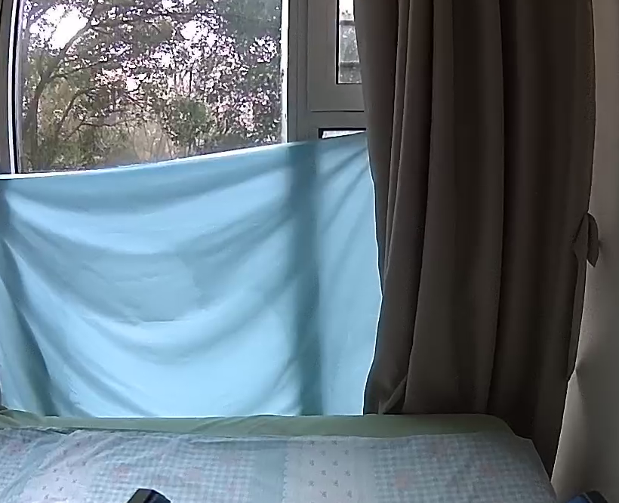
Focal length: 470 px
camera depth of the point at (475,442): 86.9 cm.
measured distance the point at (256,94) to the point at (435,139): 50.6 cm.
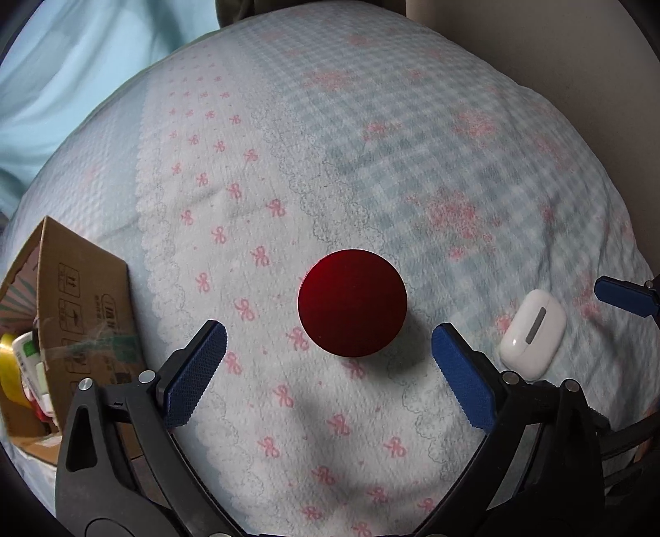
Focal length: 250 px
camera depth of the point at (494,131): 18.2 cm.
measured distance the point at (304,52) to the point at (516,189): 29.9 cm.
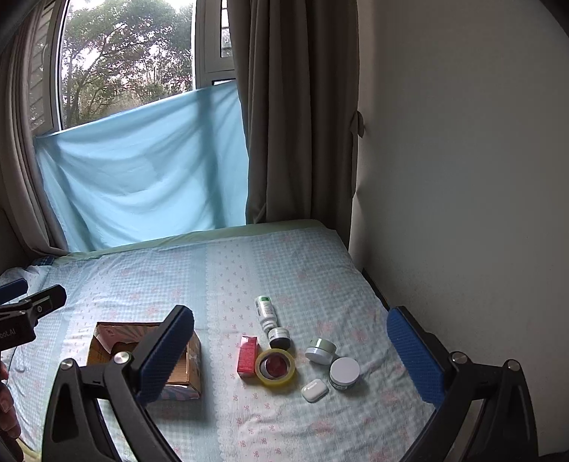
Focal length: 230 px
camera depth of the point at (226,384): 44.9 cm.
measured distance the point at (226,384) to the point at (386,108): 95.9 cm.
